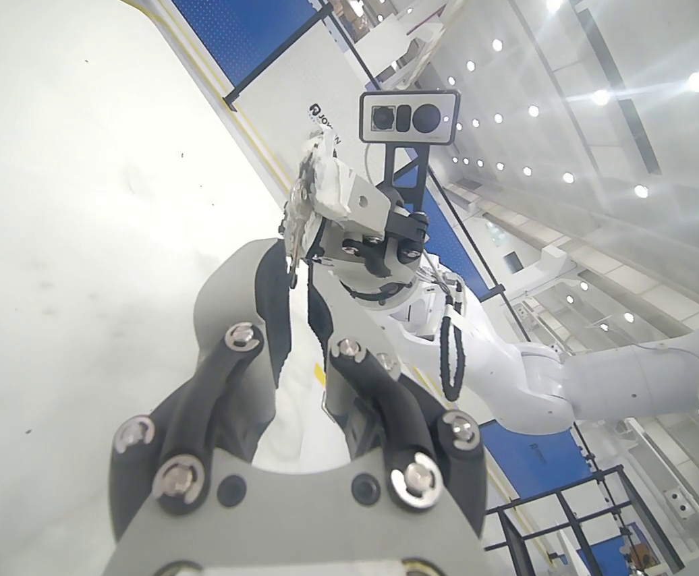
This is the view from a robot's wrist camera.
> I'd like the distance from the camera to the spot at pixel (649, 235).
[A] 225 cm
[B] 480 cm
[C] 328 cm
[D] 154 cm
B
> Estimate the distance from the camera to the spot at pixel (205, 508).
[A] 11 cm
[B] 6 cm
B
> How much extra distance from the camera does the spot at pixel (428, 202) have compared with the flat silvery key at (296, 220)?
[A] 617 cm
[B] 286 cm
B
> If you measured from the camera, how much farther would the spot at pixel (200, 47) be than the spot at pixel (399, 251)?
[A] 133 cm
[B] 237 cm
B
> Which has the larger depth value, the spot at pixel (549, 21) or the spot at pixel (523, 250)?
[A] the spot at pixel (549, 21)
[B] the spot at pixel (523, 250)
B
